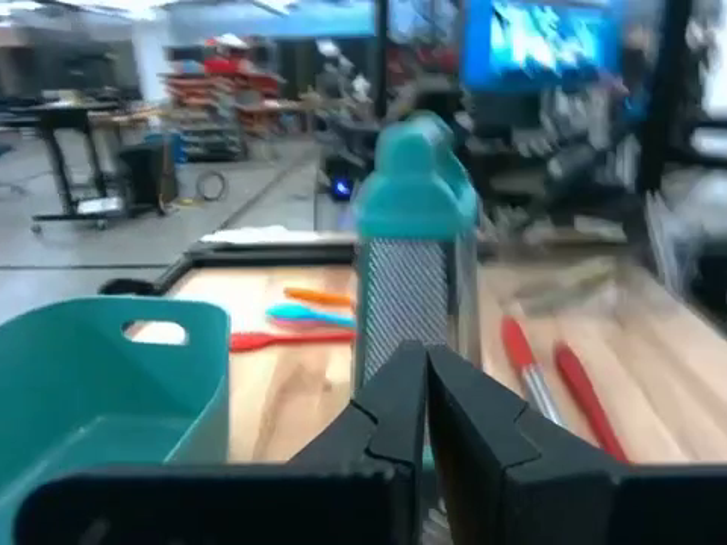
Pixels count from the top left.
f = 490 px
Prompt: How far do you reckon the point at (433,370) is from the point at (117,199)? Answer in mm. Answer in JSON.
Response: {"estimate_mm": 4061}

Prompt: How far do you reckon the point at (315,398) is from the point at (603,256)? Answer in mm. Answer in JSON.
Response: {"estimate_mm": 429}

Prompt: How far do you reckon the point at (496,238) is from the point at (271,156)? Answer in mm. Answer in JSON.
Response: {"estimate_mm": 4162}

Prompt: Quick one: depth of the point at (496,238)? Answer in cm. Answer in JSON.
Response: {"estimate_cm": 71}

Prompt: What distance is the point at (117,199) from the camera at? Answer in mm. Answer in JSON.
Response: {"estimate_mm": 3671}

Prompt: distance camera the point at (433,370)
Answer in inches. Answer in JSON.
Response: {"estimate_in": 4}

